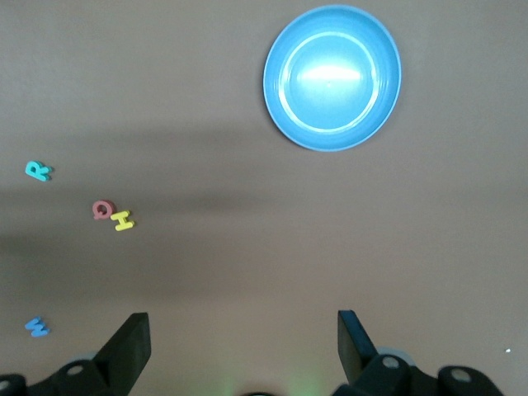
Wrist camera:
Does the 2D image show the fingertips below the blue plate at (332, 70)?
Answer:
Yes.
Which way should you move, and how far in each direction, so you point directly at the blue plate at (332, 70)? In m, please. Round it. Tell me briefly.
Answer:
Slide 0.11 m to the right and 0.21 m up.
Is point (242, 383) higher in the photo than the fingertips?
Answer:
No.
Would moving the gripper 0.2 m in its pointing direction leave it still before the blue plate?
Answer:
yes
